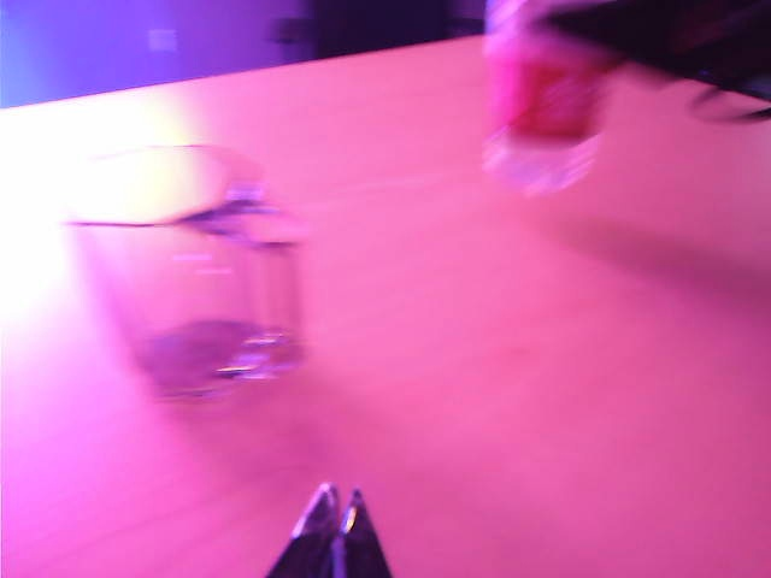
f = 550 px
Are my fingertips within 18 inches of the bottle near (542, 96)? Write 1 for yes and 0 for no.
1
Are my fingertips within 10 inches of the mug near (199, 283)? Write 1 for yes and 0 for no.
1
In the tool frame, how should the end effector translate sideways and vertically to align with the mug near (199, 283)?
left 2.9 inches, down 1.1 inches
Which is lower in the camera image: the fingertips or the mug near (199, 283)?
the fingertips
